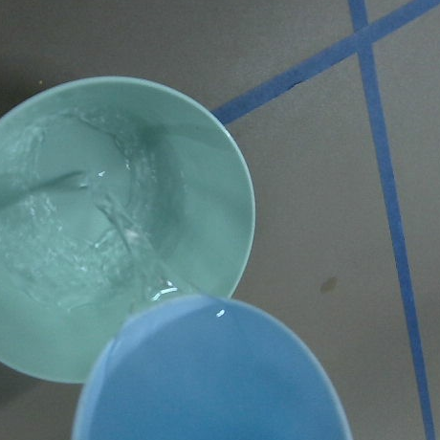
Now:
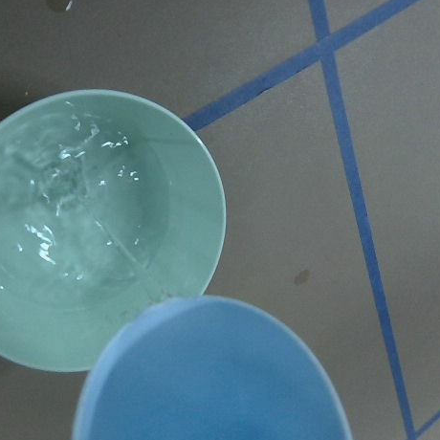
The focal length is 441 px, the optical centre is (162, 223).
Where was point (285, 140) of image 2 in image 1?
[316, 138]
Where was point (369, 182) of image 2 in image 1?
[404, 185]
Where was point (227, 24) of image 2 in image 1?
[258, 10]
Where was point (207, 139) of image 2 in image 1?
[233, 135]
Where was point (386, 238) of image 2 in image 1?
[419, 246]
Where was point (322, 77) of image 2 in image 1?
[359, 70]
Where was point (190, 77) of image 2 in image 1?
[217, 68]
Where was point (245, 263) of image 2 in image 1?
[268, 269]
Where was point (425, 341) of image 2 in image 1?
out of view
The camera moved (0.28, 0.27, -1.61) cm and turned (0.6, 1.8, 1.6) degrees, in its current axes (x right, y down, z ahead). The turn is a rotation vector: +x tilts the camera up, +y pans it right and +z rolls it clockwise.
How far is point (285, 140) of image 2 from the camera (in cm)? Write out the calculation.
In image 1: (316, 138)
Lens distortion: small
Without the rotation = (316, 138) rotated by (-0.6, -1.8, -1.6) degrees = (298, 140)
Disparity in x = 298 - 285 = 13 px
Pixels from centre = 298 - 162 = 136 px
Depth = (focal length * move right - pixels from centre * move ahead) / disparity = (441 * 0.28 - 136 * (-1.61)) / 13 = (123.48 - (-218.96)) / 13 = 342.44 / 13 = 26.3 cm
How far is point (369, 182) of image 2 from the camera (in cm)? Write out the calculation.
In image 1: (404, 185)
Lens distortion: small
Without the rotation = (404, 185) rotated by (-0.6, -1.8, -1.6) degrees = (385, 184)
Disparity in x = 385 - 369 = 16 px
Pixels from centre = 385 - 162 = 223 px
Depth = (focal length * move right - pixels from centre * move ahead) / disparity = (441 * 0.28 - 223 * (-1.61)) / 16 = (123.48 - (-359.03)) / 16 = 482.51 / 16 = 30.2 cm
